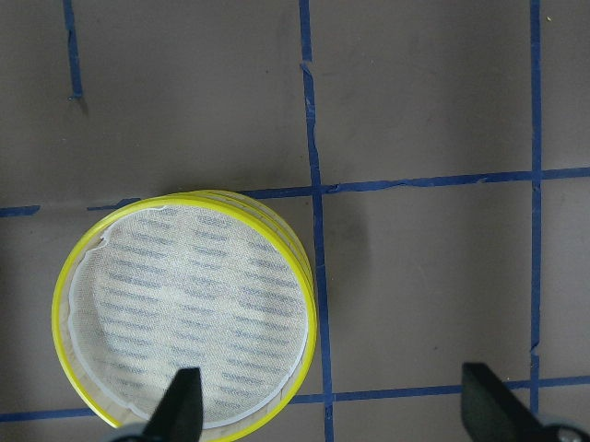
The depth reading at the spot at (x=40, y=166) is 45.9 centimetres.
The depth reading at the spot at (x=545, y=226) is 46.5 centimetres.
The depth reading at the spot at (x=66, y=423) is 49.7 centimetres.
